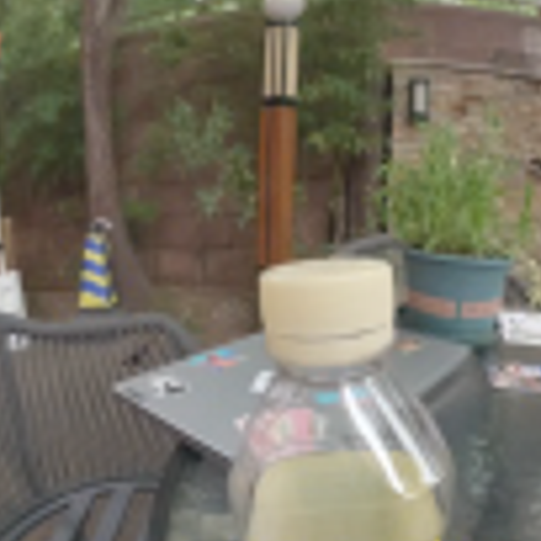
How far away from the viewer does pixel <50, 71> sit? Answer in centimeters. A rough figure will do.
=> 293
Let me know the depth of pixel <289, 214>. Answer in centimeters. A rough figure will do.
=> 266
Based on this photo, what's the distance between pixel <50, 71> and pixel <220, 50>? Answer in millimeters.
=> 1289
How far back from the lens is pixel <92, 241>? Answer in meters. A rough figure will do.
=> 2.89
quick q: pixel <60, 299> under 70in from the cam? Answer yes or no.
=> No.
